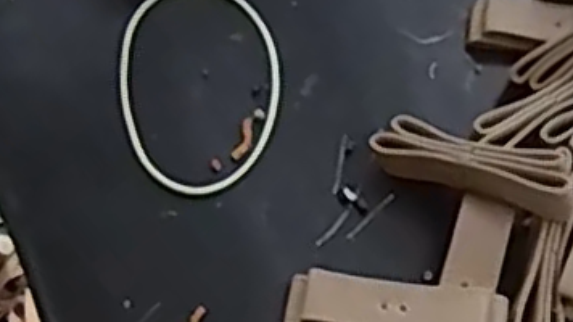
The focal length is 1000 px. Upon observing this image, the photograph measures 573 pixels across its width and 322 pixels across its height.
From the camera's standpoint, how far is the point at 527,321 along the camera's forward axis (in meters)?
0.305

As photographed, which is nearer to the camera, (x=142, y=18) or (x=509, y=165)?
(x=509, y=165)

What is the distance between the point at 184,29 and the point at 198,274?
92mm

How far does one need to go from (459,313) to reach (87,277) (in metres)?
0.121

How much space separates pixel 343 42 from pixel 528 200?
9.3 centimetres

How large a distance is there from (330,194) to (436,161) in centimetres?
4.0

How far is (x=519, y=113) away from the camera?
13.02 inches

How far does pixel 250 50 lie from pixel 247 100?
0.021m

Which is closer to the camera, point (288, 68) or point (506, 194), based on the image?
point (506, 194)

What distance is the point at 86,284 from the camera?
32.9 cm

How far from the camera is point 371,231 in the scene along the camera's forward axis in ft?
1.105

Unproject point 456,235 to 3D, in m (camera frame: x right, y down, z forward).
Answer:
(0.055, 0.024, 0.319)

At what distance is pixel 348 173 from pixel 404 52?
52mm

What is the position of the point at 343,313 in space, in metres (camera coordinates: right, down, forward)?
(0.018, 0.047, 0.309)

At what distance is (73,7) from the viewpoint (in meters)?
0.368

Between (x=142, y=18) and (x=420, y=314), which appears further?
(x=142, y=18)

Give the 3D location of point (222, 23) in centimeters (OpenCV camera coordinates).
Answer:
(-2.3, -5.0, 36.5)

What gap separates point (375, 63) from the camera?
0.359m

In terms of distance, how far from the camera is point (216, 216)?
1.104ft

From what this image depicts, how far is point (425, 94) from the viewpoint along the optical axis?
35.5cm

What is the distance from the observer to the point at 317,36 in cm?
36.4
